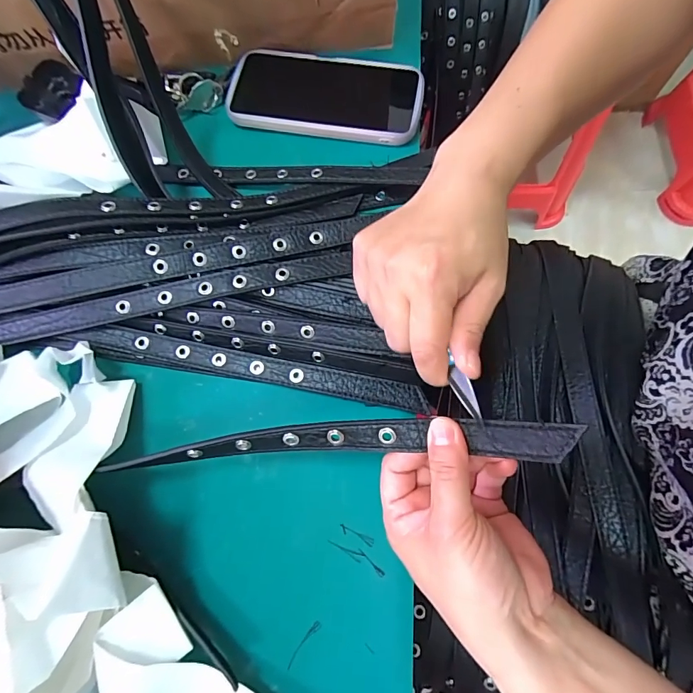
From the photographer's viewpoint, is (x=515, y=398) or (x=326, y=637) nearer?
(x=326, y=637)

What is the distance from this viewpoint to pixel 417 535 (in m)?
0.22

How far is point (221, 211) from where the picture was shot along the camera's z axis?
0.32 m

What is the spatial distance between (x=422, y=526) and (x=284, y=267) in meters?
0.19

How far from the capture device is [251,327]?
296mm

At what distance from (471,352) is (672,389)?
0.407ft

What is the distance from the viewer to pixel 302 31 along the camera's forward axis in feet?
1.21

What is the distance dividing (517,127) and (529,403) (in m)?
0.20

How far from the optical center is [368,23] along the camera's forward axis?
1.209ft

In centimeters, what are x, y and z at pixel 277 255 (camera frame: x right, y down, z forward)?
(-5.2, -6.9, 30.8)

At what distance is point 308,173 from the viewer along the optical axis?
34.0cm

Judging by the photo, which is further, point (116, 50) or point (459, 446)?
point (116, 50)

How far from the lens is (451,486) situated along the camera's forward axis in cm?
20.0

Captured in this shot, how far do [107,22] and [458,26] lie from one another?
1.536ft

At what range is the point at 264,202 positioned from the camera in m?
0.33

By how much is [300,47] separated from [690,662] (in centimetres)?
59.2

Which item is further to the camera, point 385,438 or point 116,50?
point 116,50

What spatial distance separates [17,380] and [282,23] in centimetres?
36.4

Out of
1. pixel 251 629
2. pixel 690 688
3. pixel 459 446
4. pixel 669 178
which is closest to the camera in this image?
pixel 459 446

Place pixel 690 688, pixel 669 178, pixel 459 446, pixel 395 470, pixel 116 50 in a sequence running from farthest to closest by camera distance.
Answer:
pixel 669 178 > pixel 116 50 > pixel 690 688 > pixel 395 470 > pixel 459 446

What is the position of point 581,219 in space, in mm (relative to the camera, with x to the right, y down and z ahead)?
(673, -362, 1163)

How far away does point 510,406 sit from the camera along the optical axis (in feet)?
1.12

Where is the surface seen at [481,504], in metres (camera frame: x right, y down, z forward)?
(0.078, 0.092, 0.237)
